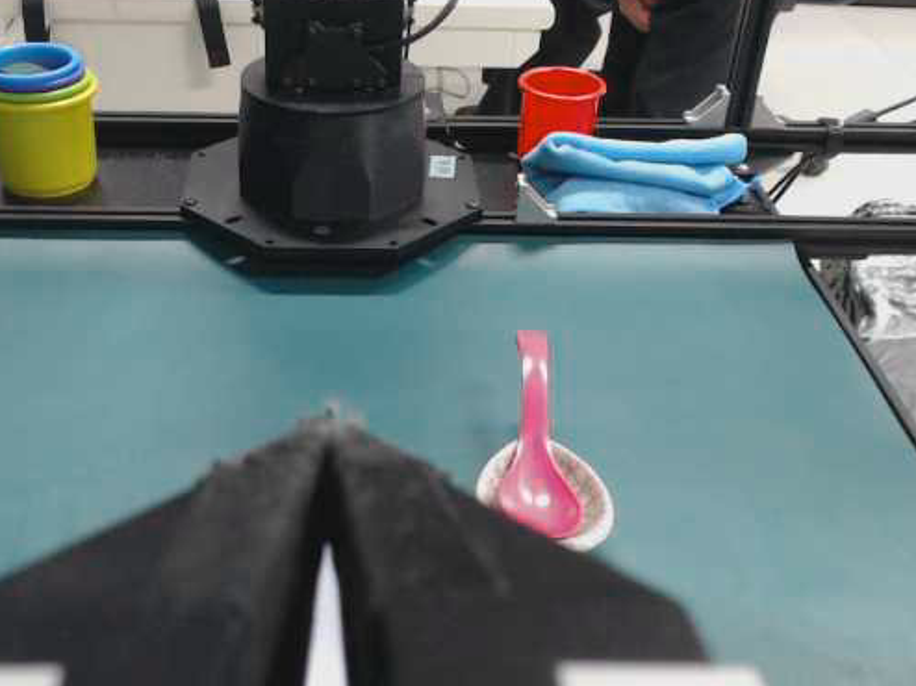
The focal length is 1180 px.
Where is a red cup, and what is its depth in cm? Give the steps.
Position in the image: (560, 104)
Edges: (520, 113), (597, 113)
Apparent span = 597 - 520 = 77 px
Real span ≈ 5.6 cm
Distance from the camera = focal length * real span / apparent span = 1180 * 5.6 / 77 = 85.8 cm
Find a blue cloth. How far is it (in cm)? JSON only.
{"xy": [636, 169], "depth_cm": 81.4}
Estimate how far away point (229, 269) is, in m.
0.735
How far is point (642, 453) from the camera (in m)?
0.599
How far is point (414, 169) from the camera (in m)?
0.757
